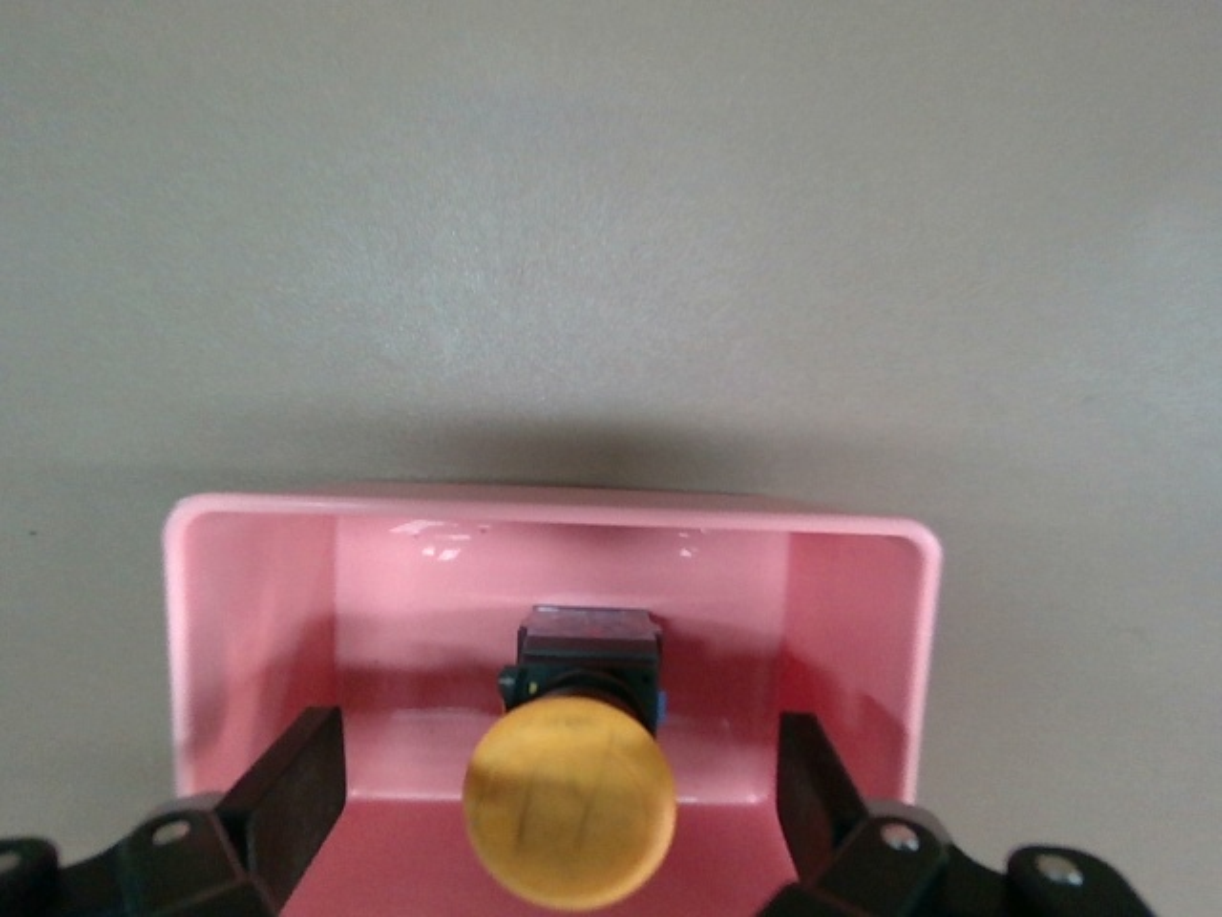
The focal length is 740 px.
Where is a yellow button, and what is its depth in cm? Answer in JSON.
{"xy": [569, 784], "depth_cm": 13.0}
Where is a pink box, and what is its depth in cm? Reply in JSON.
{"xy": [371, 600], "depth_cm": 20.6}
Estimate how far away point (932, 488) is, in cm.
21.4
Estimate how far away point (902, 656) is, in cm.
15.2
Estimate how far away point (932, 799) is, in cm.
22.6
